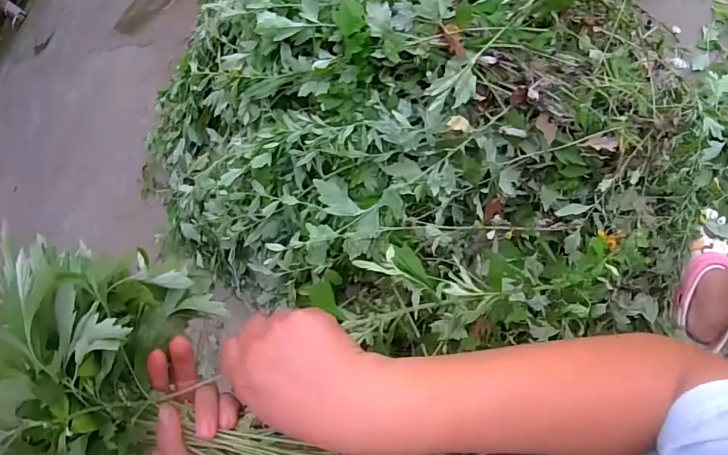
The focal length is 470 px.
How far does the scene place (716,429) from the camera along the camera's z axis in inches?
6.55

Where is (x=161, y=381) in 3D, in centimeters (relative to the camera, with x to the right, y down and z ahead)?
(-14.5, 9.6, 28.5)

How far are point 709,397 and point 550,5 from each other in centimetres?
47.1

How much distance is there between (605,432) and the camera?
208mm

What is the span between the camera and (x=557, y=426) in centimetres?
21.3

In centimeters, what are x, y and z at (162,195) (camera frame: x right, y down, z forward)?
(-49.6, -9.0, 105.1)

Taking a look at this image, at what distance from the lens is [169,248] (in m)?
0.98

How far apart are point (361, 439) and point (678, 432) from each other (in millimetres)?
174

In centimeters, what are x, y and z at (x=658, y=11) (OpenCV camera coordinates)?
(53.6, -46.0, 71.6)

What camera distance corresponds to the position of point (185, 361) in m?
0.29

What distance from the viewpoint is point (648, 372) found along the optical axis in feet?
0.68

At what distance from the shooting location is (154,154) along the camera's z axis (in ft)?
3.43

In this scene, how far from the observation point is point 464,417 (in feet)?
0.72

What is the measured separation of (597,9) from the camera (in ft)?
1.92
